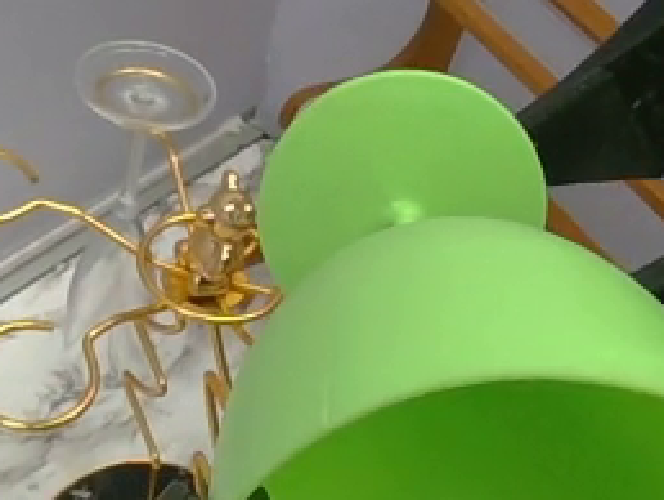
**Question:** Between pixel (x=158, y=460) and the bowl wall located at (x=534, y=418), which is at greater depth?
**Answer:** pixel (x=158, y=460)

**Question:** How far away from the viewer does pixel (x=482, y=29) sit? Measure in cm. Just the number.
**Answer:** 65

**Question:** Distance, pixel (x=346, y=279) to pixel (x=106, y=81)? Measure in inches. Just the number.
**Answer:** 15

